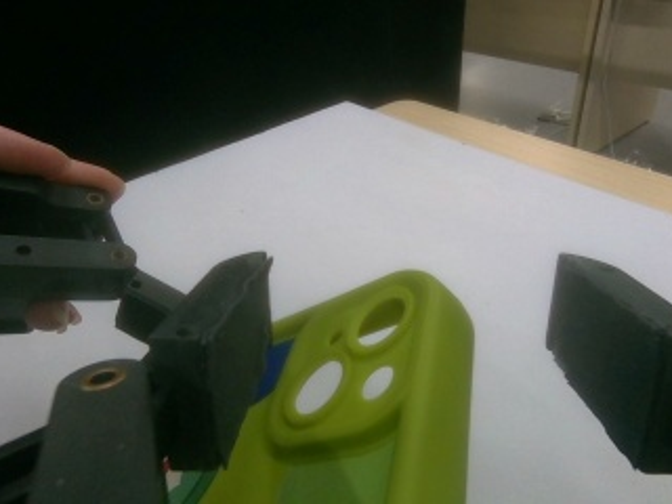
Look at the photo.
Check whether the distance from the camera to the surface at (x=435, y=229) is below 8in. (yes/no) No.
hey which is further back, the surface at (x=355, y=454) or the surface at (x=477, y=51) The surface at (x=477, y=51).
Depth reading at the surface at (x=324, y=45)? 45.6in.
Report the depth value at the surface at (x=557, y=240). 12.1in.
Quick one: depth of the surface at (x=169, y=343)? 2.6in.
